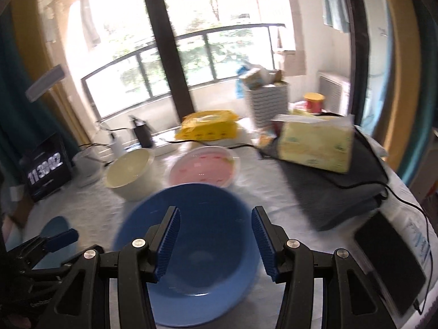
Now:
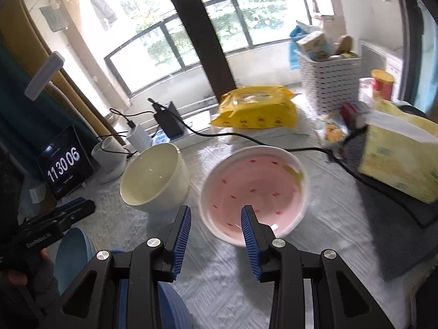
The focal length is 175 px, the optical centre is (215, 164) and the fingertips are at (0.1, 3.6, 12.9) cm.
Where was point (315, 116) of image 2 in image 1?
[253, 130]
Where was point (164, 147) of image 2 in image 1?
[140, 150]
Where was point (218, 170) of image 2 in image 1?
[179, 163]
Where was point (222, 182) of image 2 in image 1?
[181, 172]
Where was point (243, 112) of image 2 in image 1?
[198, 128]
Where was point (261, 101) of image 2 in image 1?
[212, 120]
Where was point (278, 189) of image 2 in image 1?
[220, 176]
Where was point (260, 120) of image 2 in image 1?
[210, 133]
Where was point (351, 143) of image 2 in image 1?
[275, 142]
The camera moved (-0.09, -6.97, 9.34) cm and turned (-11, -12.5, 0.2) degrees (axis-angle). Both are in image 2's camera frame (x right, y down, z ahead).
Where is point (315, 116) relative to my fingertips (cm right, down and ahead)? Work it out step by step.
In image 1: (253, 130)
Lens distortion: too large to triangulate
Estimated depth ≈ 27.0 cm
Right of the camera ≈ 18.0 cm
Down from the camera ≈ -8.6 cm
From the fingertips = (right, down, depth) − fingertips = (18.0, -8.6, 27.0) − (0.1, 3.6, 12.9) = (17.9, -12.2, 14.1) cm
Would closing now pinch that exact spot? no
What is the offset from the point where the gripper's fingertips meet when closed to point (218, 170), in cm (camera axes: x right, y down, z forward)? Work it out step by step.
In image 1: (179, 163)
Lens distortion: small
Without the rotation = (179, 163) rotated by (11, 12.5, -0.2) degrees = (217, 129)
Parallax in y = 129 − 170 = -41 px
Pixels from centre = 129 − 164 = -35 px
Depth = (focal length × move down − pixels from centre × move ahead) / parallax = (175 × (-6.97) − (-35) × 9.34) / (-41) = (-1219.75 − (-326.9)) / (-41) = -892.85 / (-41) = 21.8 cm
Right of the camera = (x − centre x) × depth / focal length = (218 − 215) × 21.8 / 175 = 0.4 cm
Down from the camera = (y − centre y) × depth / focal length = (170 − 164) × 21.8 / 175 = 0.7 cm
From the fingertips = (right, down, depth) − fingertips = (0.4, 0.7, 21.8) − (0.1, 3.6, 12.9) = (0.3, -2.9, 8.9) cm
Would closing now pinch that exact spot? no
